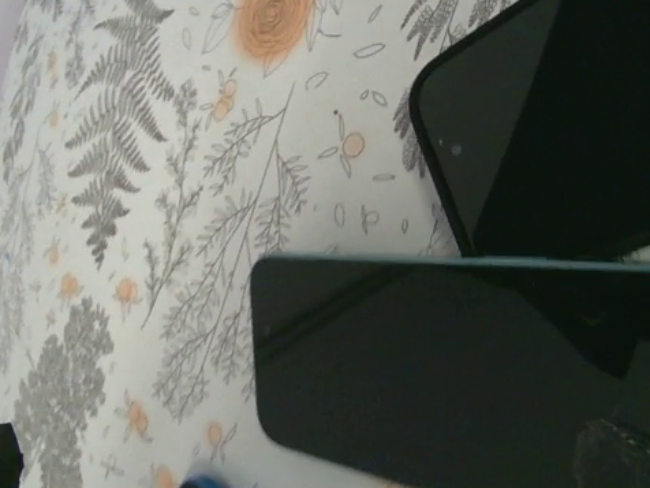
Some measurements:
Would turning the camera left swing it away from or toward the black phone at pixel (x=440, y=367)?
[A] toward
[B] away from
Answer: B
Would the black phone appear on the left or right if this photo were shown unmirrored?
[A] left
[B] right
Answer: B
